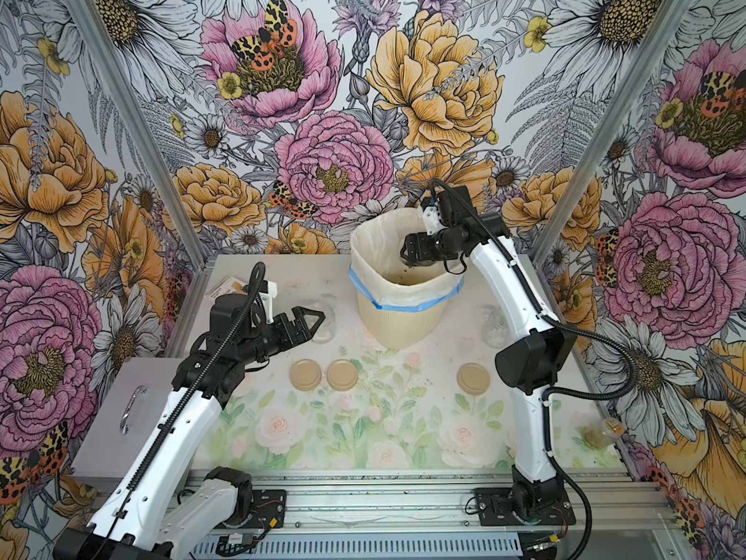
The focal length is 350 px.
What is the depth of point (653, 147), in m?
0.794
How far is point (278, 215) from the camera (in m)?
1.144
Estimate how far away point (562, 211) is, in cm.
111.0
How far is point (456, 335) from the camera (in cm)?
104.9
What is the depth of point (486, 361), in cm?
98.5
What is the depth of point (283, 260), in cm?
126.3
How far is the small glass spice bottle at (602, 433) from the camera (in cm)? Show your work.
Edges: (583, 443), (622, 423)
Actual size: about 9.8 cm
Size in the image = sqrt((622 - 583)^2 + (443 - 423)^2) = 44 px
Depth = focal length * actual size / size in the image = 350 * 9.8 / 44 = 78.0 cm
